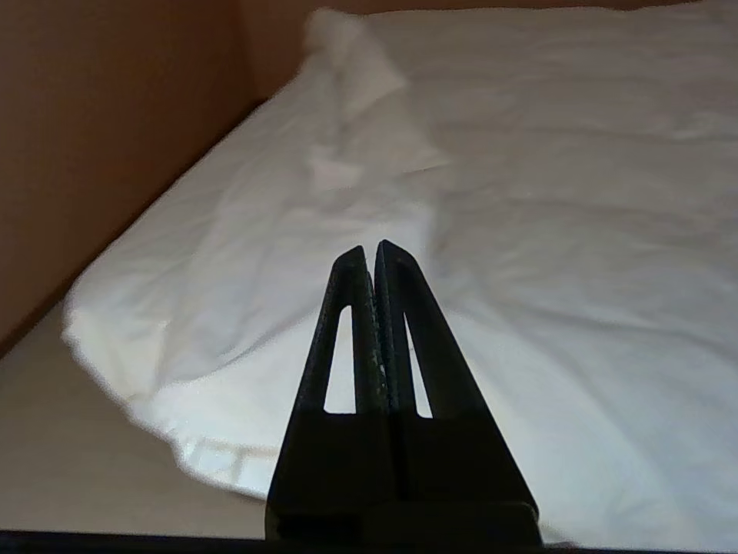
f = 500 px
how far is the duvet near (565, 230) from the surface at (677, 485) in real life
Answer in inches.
14.8 inches.
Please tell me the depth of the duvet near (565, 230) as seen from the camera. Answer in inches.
31.0 inches.
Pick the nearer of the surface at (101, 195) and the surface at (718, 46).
The surface at (718, 46).
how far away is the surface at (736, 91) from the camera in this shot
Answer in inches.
44.3 inches.
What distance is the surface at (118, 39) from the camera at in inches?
71.9 inches.
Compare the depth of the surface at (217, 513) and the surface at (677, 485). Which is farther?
The surface at (217, 513).
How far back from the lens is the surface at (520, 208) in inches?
33.4 inches.
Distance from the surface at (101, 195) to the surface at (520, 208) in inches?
63.4 inches.
